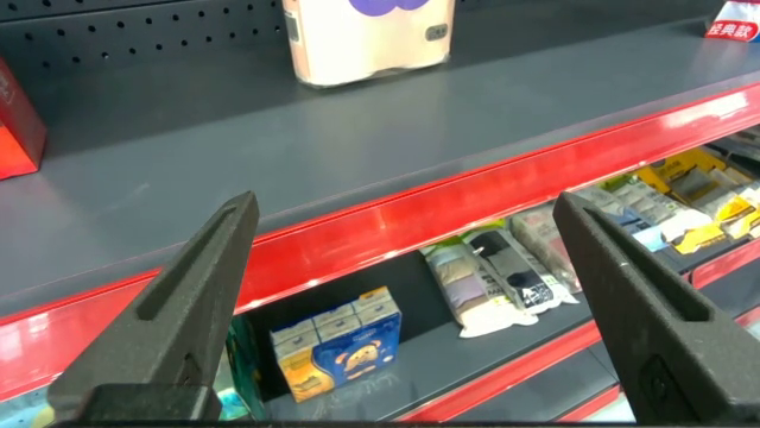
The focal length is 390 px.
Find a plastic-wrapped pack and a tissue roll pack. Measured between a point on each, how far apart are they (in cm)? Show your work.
Plastic-wrapped pack: at (542, 293), depth ≈ 61.0 cm
Tissue roll pack: at (358, 37), depth ≈ 33.0 cm
Gap in the image plane ≈ 38.6 cm
Depth gap = 61.0 - 33.0 = 28.0 cm
Straight-line distance = sqrt(gap in the image plane^2 + depth gap^2) = sqrt(38.6^2 + 28.0^2) = 47.7 cm
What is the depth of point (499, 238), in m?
0.684
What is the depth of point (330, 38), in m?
0.324
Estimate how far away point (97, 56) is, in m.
0.379
